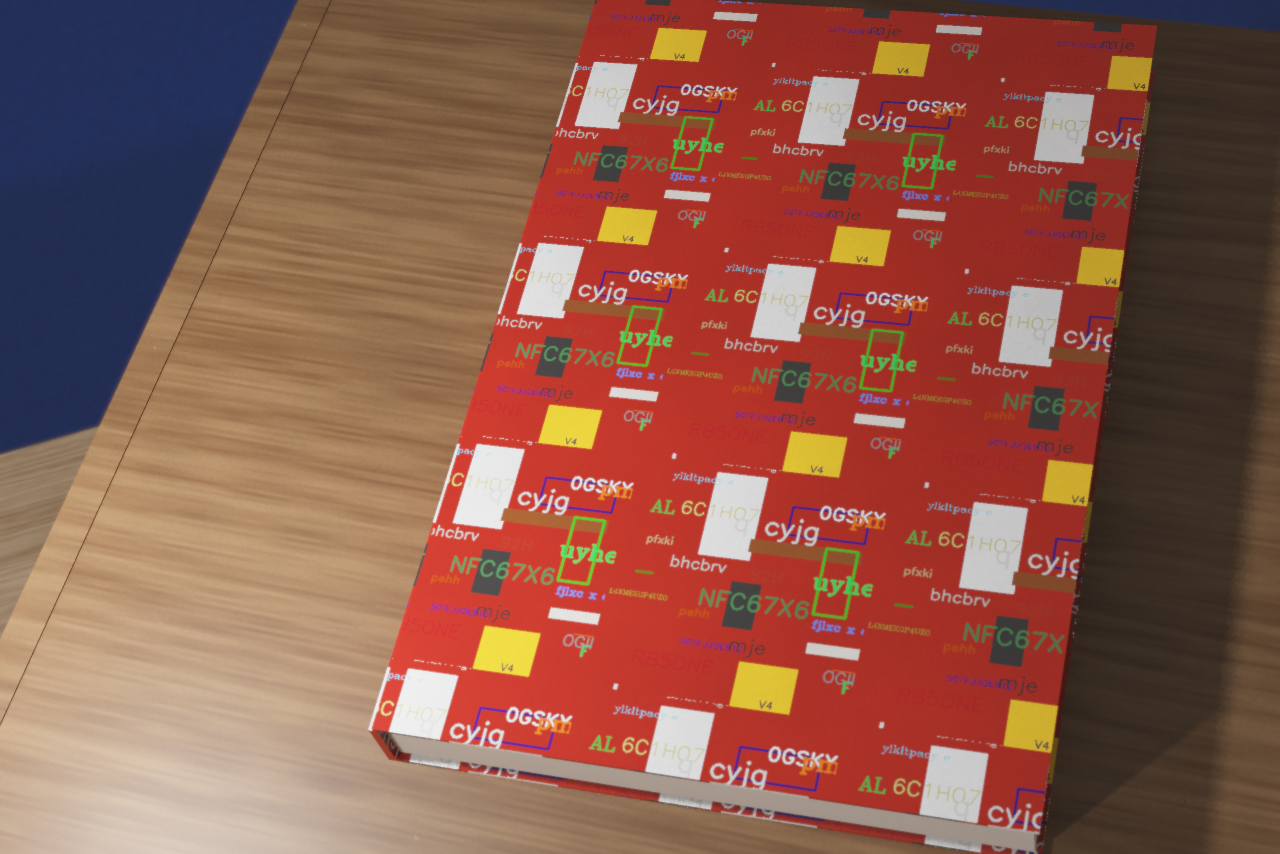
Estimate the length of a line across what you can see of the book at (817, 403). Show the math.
Real size ≈ 15.1 cm
Edges: (485, 355), (1100, 444)
Apparent size = √((1100 − 485)² + (444 − 355)²) = 621 px
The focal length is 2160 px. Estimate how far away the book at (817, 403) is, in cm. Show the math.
Distance = focal length × real size / apparent size = 2160 × 15.1 / 621 = 52.5 cm
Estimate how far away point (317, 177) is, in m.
0.600
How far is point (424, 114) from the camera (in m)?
0.606
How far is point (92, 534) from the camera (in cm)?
55.1
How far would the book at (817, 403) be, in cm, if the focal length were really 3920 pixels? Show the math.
Distance = focal length × real size / apparent size = 3920 × 15.1 / 621 = 95.3 cm
